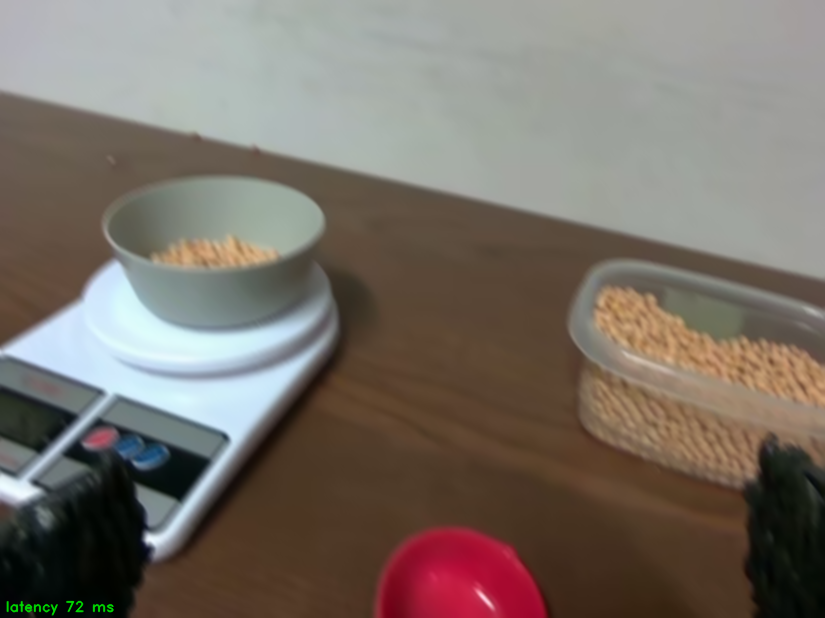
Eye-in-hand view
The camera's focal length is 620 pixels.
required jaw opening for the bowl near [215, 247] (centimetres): 9.8
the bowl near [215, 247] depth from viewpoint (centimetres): 38.8
